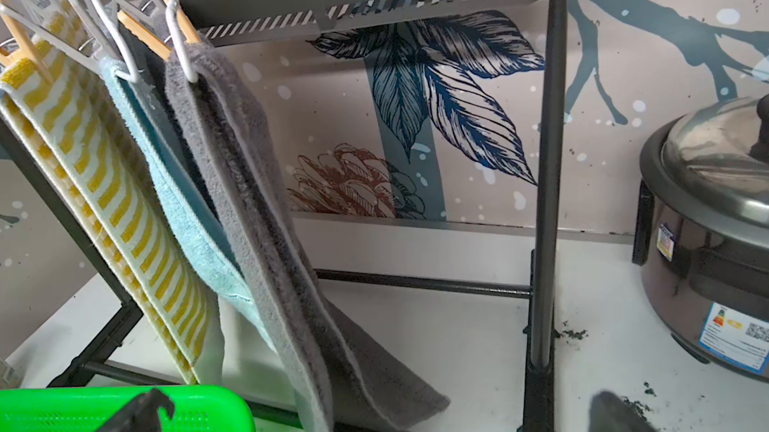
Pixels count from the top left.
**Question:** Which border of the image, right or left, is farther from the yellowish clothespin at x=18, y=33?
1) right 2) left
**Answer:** 1

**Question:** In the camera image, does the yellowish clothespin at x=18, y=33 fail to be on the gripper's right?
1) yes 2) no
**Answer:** 1

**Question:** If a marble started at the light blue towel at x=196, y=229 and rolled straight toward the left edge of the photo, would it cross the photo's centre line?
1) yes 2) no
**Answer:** 2

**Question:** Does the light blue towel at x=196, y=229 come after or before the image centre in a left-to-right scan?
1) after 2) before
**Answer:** 2

